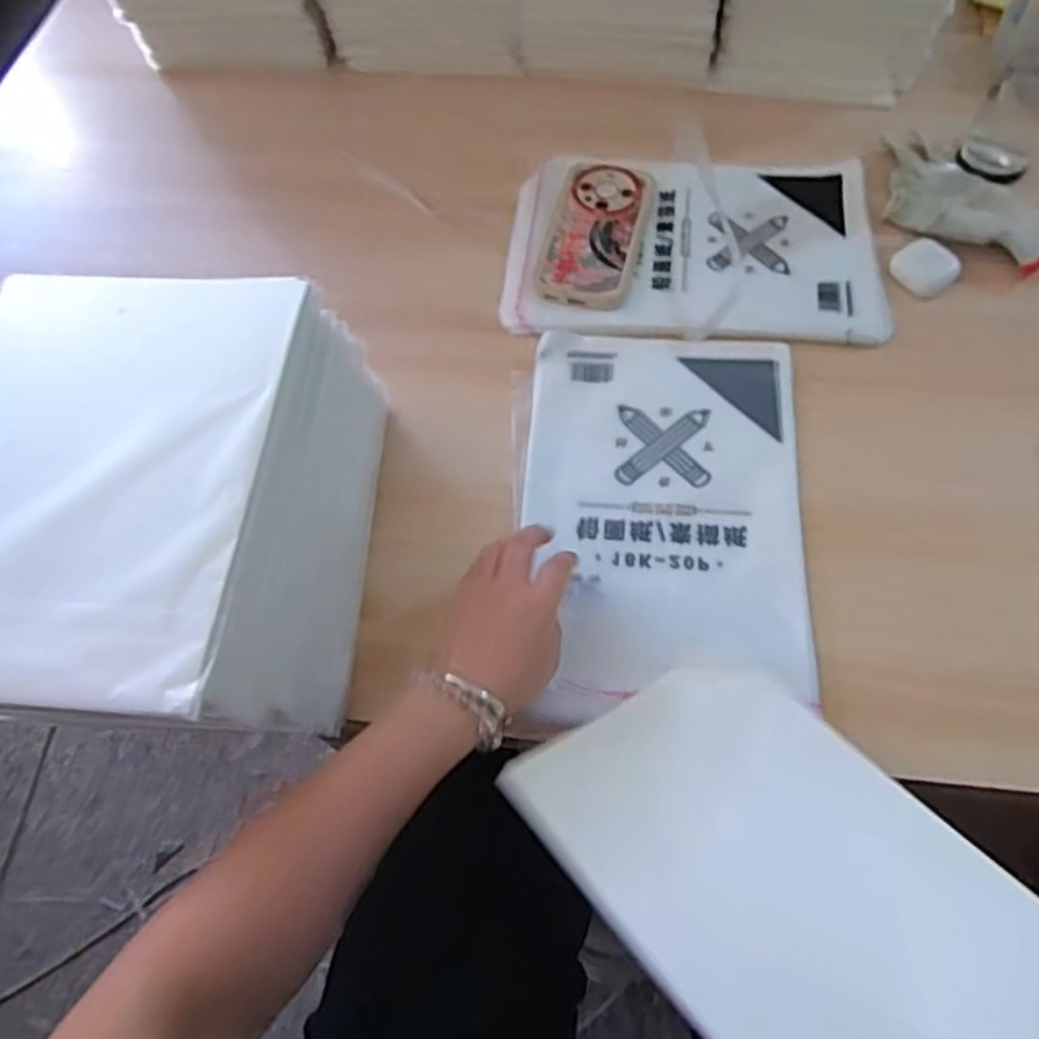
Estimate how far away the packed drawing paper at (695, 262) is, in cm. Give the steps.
Edge pixels: (507, 249), (877, 257)
Real size ~ 33.0 cm
Size in the image = sqrt((877 - 507)**2 + (257 - 249)**2) = 370 px
Focal length ~ 790 px
Distance from the camera = focal length * real size / size in the image = 790 * 33.0 / 370 = 70.5 cm
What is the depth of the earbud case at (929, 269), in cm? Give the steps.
Edge pixels: (901, 246), (948, 288)
Real size ~ 5.4 cm
Size in the image = sqrt((948 - 901)**2 + (288 - 246)**2) = 63 px
Distance from the camera = focal length * real size / size in the image = 790 * 5.4 / 63 = 67.7 cm
